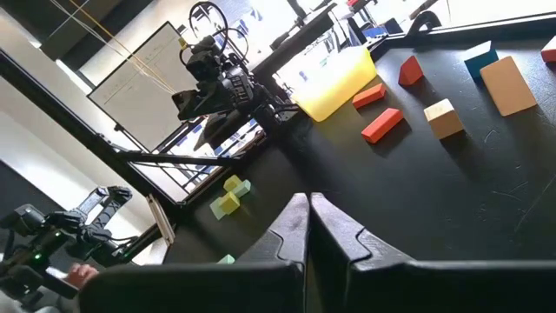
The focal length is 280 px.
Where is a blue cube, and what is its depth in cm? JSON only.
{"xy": [481, 56], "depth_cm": 35.7}
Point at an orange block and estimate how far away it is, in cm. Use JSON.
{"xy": [391, 116], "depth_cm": 41.9}
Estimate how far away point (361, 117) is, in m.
0.52
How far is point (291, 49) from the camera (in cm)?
103.6
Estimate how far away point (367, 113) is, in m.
0.52
